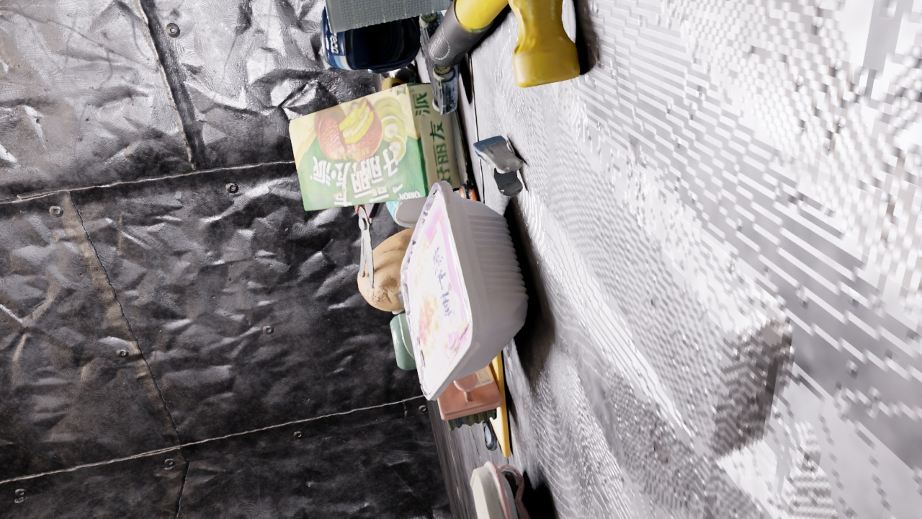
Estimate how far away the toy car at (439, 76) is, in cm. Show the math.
Edge pixels: (430, 13), (450, 112)
Actual span ≈ 9.2 cm
Apparent span = √((450 − 430)² + (112 − 13)²) = 101 px
Focal length ≈ 660 px
Distance from the camera = focal length × actual span / apparent span = 660 × 9.2 / 101 = 60.1 cm
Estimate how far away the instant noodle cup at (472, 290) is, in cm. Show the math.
Edge pixels: (440, 181), (477, 370)
Actual span ≈ 16.2 cm
Apparent span = √((477 − 440)² + (370 − 181)²) = 193 px
Distance from the camera = focal length × actual span / apparent span = 660 × 16.2 / 193 = 55.4 cm
